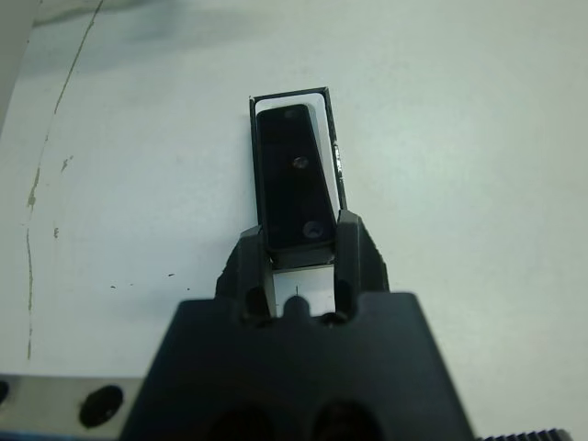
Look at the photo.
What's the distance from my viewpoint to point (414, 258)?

approx. 162mm

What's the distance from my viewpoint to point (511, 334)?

approx. 150mm

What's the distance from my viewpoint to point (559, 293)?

approx. 153mm

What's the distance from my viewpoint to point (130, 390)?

approx. 154mm

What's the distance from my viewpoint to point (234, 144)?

approx. 186mm

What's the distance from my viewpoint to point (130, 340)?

approx. 161mm

